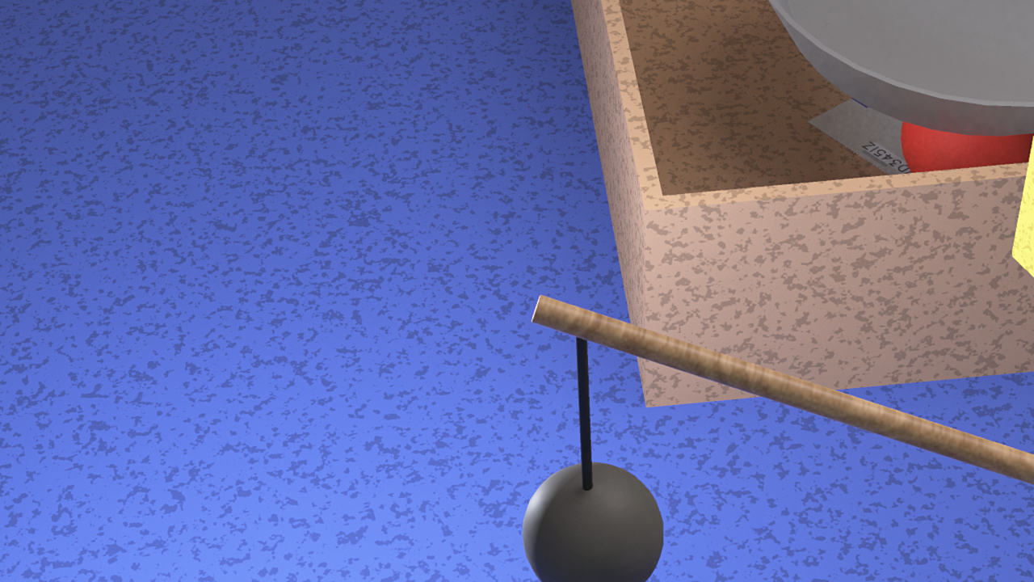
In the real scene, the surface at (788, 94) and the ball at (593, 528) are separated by 0.68 m, point to point.
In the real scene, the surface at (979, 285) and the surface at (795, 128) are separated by 0.21 m, point to point.
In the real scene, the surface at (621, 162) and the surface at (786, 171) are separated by 0.15 m, point to point.
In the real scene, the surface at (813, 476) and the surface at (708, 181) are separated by 0.21 m, point to point.
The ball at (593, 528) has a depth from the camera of 0.32 m.
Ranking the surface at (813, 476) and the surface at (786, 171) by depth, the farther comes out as the surface at (786, 171).
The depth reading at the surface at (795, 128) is 0.94 m.
